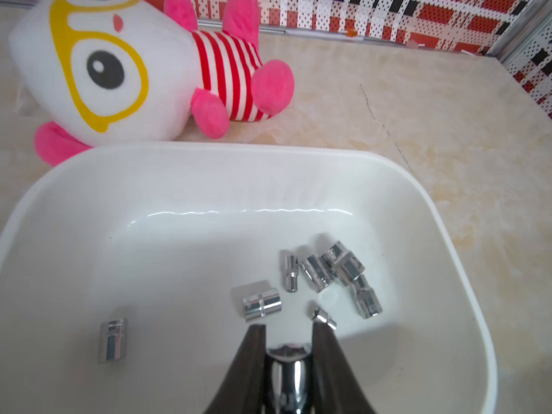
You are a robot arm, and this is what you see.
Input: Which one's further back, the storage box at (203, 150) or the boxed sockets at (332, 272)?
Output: the boxed sockets
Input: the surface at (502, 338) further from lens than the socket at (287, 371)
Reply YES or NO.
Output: YES.
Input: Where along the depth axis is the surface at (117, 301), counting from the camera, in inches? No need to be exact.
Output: I'd say 6 inches.
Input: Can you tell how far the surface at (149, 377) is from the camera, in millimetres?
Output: Maybe 148 millimetres.
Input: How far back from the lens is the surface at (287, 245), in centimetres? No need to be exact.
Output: About 20 centimetres.
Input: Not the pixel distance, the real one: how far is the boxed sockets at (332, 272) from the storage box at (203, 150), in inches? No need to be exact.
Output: It's about 5 inches.
